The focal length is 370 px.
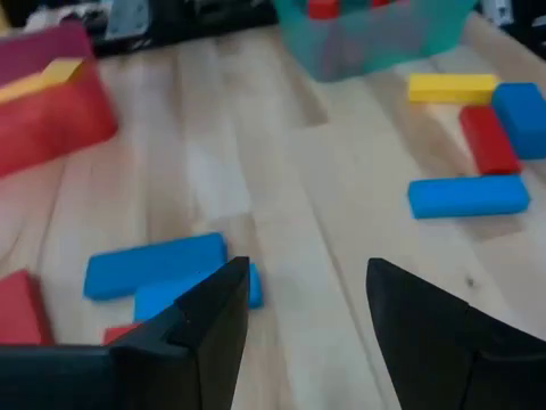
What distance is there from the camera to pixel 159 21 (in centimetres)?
45.1

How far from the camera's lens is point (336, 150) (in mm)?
310

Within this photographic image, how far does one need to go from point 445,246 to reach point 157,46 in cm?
40.5

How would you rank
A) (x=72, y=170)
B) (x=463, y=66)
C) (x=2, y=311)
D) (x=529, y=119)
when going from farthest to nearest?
(x=463, y=66)
(x=72, y=170)
(x=529, y=119)
(x=2, y=311)

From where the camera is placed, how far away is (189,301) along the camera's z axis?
7.3 centimetres

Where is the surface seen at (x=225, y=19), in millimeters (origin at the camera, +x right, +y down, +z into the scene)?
(-58, -227, 454)

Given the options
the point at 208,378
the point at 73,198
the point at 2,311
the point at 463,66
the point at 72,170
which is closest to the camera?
the point at 208,378

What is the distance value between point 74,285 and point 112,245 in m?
0.036

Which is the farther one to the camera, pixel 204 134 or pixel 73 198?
pixel 204 134

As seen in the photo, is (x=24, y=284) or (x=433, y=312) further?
(x=24, y=284)

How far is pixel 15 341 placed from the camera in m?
0.214

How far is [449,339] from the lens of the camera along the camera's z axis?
0.063 metres

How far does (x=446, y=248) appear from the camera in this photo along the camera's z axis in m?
0.240

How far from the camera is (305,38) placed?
346 mm

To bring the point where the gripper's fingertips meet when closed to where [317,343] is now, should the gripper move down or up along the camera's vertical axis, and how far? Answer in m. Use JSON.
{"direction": "down", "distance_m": 0.059}

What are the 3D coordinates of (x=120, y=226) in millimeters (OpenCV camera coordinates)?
(-116, 16, 280)

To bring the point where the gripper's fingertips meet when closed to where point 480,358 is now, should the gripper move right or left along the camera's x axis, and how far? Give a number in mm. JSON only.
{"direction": "right", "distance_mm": 21}

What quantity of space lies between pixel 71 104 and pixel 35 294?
0.523 feet

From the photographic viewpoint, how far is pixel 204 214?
280 millimetres

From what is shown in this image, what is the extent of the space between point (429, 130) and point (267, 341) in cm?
22.3

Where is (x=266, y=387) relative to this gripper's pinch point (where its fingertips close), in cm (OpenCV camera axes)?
(-1.5, 7.9, 8.8)

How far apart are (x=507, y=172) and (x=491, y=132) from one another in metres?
0.038

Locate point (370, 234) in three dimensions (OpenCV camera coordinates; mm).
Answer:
(67, 20, 253)

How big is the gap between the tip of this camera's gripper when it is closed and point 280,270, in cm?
13.5

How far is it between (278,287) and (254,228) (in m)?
0.051

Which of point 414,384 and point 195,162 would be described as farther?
point 195,162

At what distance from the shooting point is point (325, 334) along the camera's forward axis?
212mm
